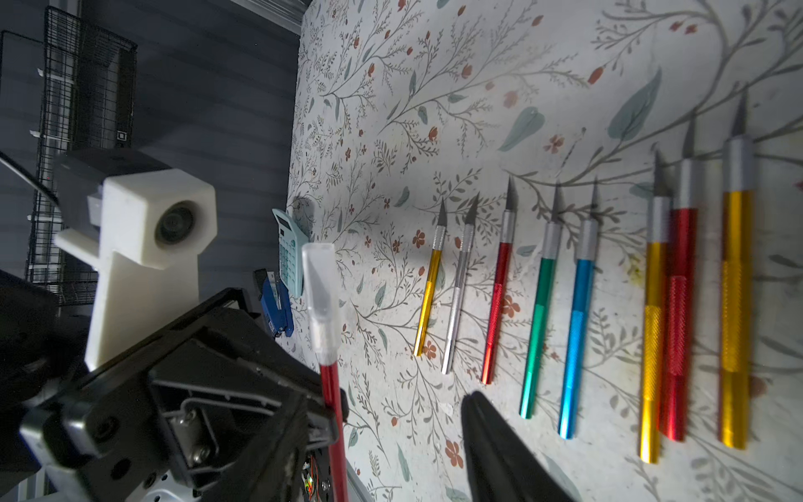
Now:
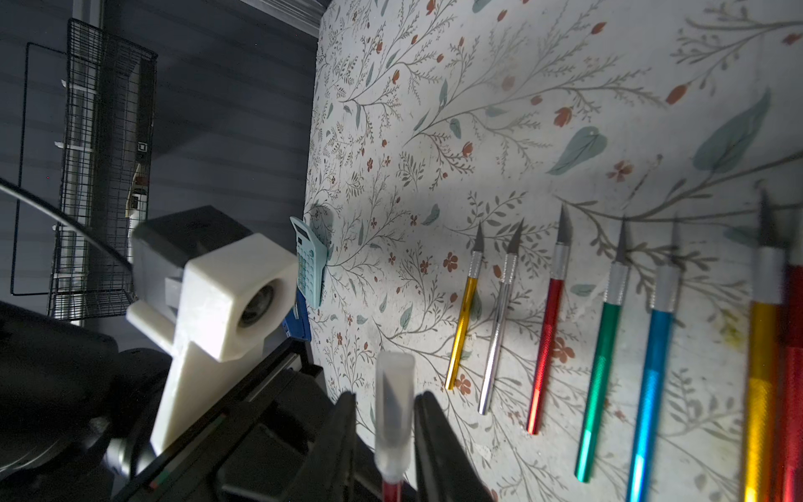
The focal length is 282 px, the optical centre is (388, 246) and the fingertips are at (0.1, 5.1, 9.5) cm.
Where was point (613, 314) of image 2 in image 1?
[548, 267]
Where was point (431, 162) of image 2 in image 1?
[402, 148]
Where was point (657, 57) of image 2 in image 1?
[581, 44]
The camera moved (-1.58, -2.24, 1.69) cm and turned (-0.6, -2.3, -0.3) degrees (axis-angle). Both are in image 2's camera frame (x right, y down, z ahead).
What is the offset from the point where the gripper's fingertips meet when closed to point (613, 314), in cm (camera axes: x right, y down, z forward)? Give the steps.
Same point in image 1: (548, 267)
Lens distortion: small
With the camera's turn undone = (548, 267) rotated by (0.6, 2.3, 0.3) degrees = (563, 265)
Parallax in x = 563 - 613 = -50 px
Pixels from centre = 563 - 388 = 175 px
Depth = (focal length · move right - pixels from centre · move ahead) / parallax = (282 · (-1.58) - 175 · 1.69) / (-50) = (-445.56 - 295.75) / (-50) = -741.31 / (-50) = 14.8 cm
Right of the camera ≈ 11.8 cm
Down from the camera ≈ 3.4 cm
From the fingertips = (right, down, depth) - fingertips = (11.8, 3.4, 14.8) - (0.1, 5.1, 9.5) = (11.7, -1.7, 5.3) cm
Would the fingertips close on that exact spot? no
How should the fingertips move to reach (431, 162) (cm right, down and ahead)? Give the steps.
Same point in image 1: (402, 148)
Lens distortion: small, but non-square pixels can throw off triangulation
Depth ≈ 28.2 cm
Right of the camera ≈ 4.3 cm
Down from the camera ≈ -7.8 cm
From the fingertips = (right, down, depth) - fingertips = (4.3, -7.8, 28.2) - (0.1, 5.1, 9.5) = (4.2, -12.9, 18.7) cm
Would the fingertips close on that exact spot? no
